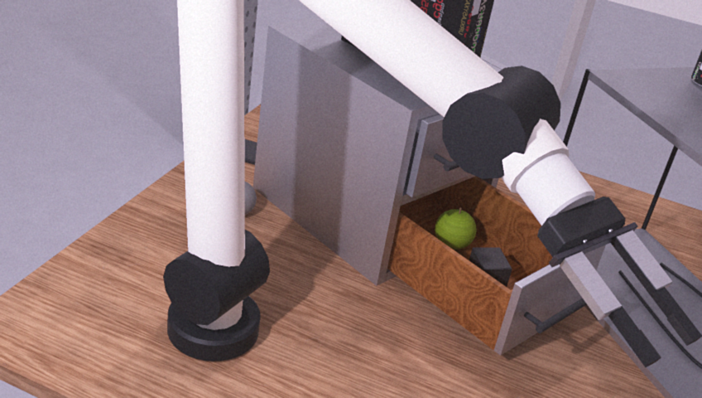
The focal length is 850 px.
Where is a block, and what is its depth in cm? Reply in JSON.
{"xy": [492, 263], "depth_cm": 125.9}
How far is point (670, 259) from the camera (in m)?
1.428
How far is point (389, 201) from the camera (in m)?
1.198
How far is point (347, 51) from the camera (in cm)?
125.4
